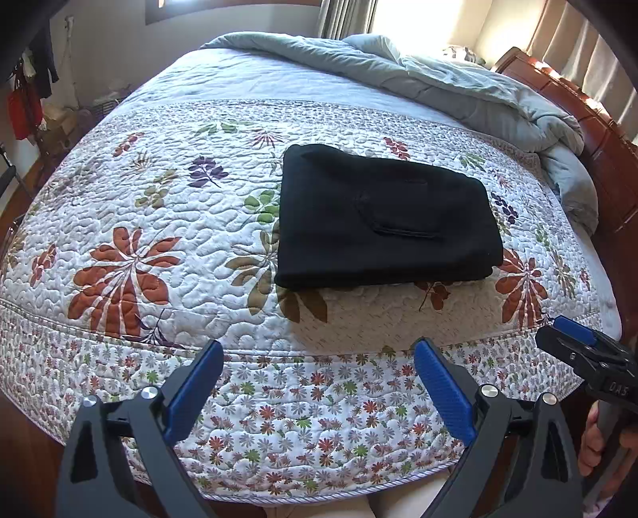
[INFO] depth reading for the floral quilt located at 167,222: 10.6 in
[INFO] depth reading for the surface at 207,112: 18.1 in
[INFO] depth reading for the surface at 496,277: 12.3 in
